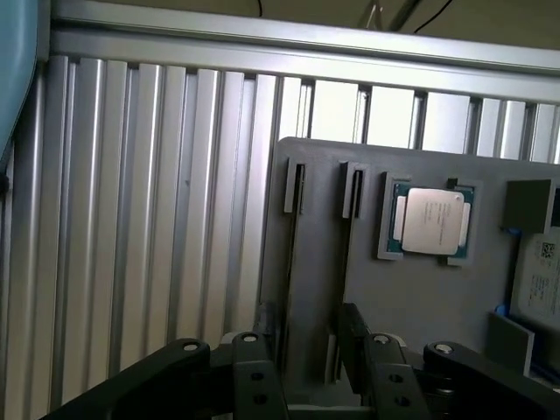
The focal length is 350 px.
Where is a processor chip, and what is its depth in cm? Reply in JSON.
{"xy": [434, 219], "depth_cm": 22.3}
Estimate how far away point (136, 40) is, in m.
0.234
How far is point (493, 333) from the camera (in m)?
0.235
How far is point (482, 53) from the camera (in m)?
0.239
